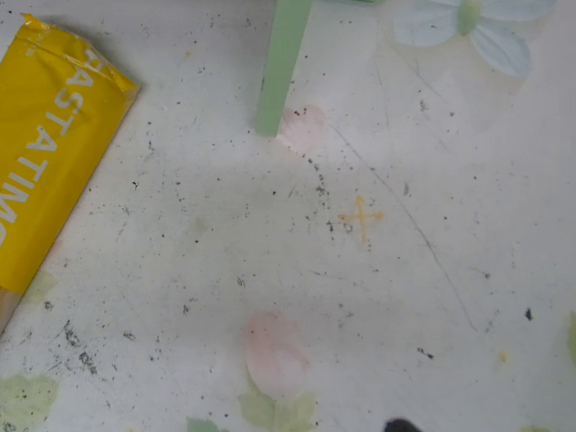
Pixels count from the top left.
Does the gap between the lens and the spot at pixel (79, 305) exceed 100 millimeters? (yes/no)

Yes

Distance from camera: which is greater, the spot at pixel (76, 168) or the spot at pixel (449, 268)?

The spot at pixel (449, 268)

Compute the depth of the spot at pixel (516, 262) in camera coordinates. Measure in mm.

About 269 millimeters

